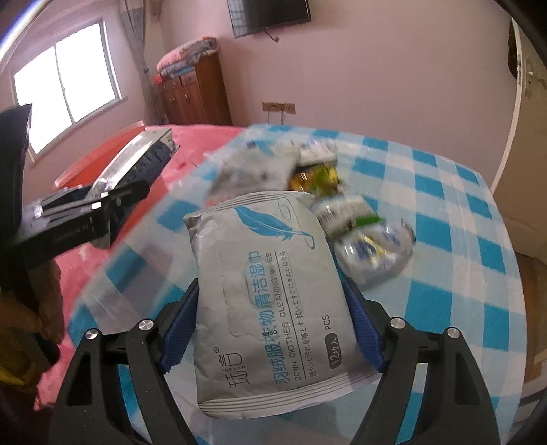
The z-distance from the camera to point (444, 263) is 18.0 cm.
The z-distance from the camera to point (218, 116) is 186.2 cm.
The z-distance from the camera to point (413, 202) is 25.2 cm.
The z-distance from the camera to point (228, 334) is 8.3 cm.
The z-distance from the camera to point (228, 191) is 21.2 cm.
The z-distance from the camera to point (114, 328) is 16.2 cm.
